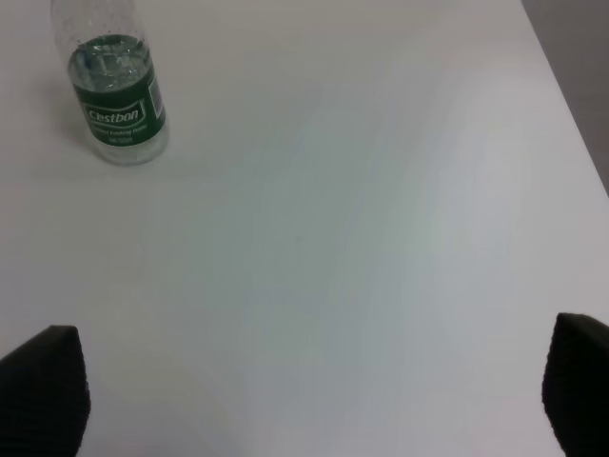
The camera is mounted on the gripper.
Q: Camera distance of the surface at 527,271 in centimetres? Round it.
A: 42 centimetres.
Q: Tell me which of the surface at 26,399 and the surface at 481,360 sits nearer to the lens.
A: The surface at 26,399.
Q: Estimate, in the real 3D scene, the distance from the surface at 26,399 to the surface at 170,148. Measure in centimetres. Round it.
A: 37 centimetres.
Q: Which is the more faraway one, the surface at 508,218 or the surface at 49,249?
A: The surface at 508,218.
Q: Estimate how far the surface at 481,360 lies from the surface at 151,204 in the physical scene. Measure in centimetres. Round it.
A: 25 centimetres.
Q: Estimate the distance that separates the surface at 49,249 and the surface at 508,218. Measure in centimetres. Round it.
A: 33 centimetres.
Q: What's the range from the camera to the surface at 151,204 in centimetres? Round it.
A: 42 centimetres.
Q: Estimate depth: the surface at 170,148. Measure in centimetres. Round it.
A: 45 centimetres.
